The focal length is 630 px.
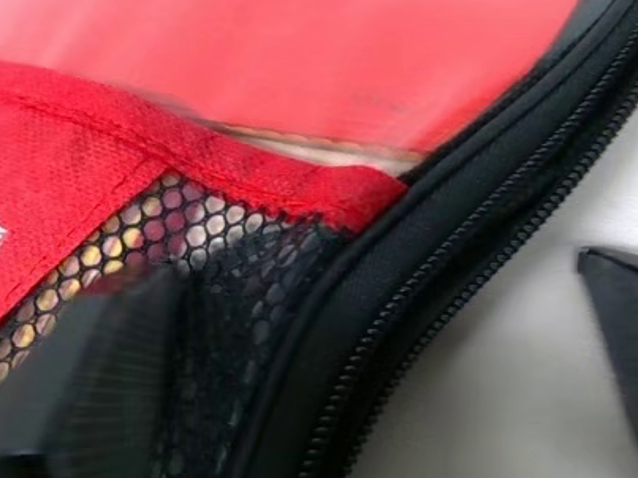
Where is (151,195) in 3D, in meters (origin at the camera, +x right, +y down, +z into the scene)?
(-0.029, -0.008, 0.107)

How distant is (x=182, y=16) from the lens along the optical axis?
4.90 inches

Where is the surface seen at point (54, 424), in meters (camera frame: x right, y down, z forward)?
(-0.026, 0.018, 0.061)

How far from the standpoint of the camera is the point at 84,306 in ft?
0.26

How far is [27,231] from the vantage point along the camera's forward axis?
113 mm

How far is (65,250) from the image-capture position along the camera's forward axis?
108 millimetres

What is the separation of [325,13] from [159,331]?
6.5 cm

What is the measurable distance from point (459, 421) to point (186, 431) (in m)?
0.04

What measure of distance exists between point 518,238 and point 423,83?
3.1 centimetres

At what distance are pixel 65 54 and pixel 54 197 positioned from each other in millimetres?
38

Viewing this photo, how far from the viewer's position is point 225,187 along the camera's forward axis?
10.2cm

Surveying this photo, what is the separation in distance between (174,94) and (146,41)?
0.67 inches

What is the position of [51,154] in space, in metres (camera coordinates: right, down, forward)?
(-0.052, -0.016, 0.119)

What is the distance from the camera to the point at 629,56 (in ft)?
0.33

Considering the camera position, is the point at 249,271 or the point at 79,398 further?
the point at 249,271

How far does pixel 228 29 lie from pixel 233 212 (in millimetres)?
42

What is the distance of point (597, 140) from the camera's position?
100 millimetres

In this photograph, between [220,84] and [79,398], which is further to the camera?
[220,84]

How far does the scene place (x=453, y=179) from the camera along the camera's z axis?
0.307 feet

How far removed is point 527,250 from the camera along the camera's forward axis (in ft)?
0.34

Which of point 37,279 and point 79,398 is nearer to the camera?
point 79,398
